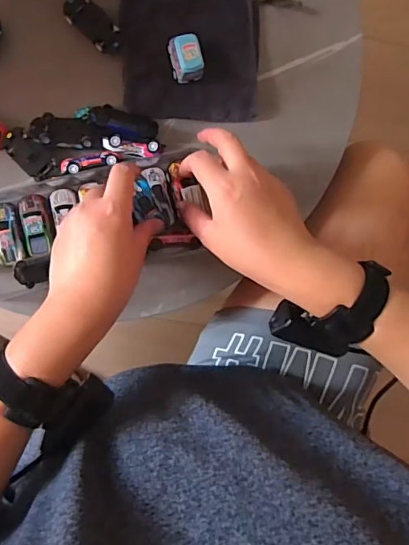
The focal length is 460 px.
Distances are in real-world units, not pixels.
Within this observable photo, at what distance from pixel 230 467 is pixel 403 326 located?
17.5 centimetres

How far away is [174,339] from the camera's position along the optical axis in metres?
0.817

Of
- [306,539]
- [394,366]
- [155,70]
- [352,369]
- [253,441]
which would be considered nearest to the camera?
[306,539]

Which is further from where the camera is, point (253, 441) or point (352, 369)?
point (352, 369)

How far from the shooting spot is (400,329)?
14.94 inches

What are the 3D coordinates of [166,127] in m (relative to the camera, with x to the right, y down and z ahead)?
(-0.042, -0.158, 0.482)

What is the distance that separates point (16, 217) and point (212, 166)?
209mm

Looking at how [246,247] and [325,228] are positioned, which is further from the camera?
[325,228]

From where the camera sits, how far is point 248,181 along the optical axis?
379 millimetres

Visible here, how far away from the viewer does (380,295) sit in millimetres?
381

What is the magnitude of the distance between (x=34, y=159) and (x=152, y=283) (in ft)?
0.591

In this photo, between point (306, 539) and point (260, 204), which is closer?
point (306, 539)

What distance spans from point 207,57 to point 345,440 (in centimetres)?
39.0

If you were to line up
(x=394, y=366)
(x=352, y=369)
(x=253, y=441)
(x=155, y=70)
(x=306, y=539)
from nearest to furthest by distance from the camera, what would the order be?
(x=306, y=539) → (x=253, y=441) → (x=394, y=366) → (x=155, y=70) → (x=352, y=369)

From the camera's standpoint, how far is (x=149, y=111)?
47.1 centimetres

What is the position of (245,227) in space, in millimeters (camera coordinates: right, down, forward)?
(33, -38, 380)

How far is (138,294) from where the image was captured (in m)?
0.498

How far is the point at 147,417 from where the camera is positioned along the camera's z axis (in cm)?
40.5

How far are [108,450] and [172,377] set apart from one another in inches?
4.17

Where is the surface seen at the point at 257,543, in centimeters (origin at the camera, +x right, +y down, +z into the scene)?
(3.0, 16.0, 28.2)

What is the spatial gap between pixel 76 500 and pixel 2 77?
1.370 ft

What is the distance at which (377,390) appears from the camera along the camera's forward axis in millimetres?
559

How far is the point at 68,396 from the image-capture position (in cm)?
37.2
